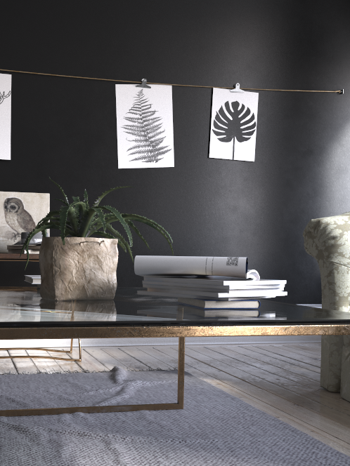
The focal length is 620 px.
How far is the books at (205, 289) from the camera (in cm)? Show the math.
Endpoints: (148, 288), (283, 288)
Physical size ~ 39.4 cm
Apparent size = 283 - 148 = 135 px
Depth = focal length * physical size / apparent size = 620 * 39.4 / 135 = 180.9 cm
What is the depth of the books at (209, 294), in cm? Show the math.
Endpoints: (149, 291), (287, 293)
Physical size ~ 40.0 cm
Apparent size = sqrt((287 - 149)**2 + (293 - 291)**2) = 138 px
Depth = focal length * physical size / apparent size = 620 * 40.0 / 138 = 179.7 cm
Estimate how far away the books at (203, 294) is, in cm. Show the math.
Endpoints: (138, 293), (286, 295)
Physical size ~ 43.8 cm
Apparent size = sqrt((286 - 138)**2 + (295 - 293)**2) = 148 px
Depth = focal length * physical size / apparent size = 620 * 43.8 / 148 = 183.5 cm
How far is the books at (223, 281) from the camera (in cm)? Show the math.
Endpoints: (143, 280), (286, 283)
Physical size ~ 41.2 cm
Apparent size = sqrt((286 - 143)**2 + (283 - 280)**2) = 143 px
Depth = focal length * physical size / apparent size = 620 * 41.2 / 143 = 178.6 cm
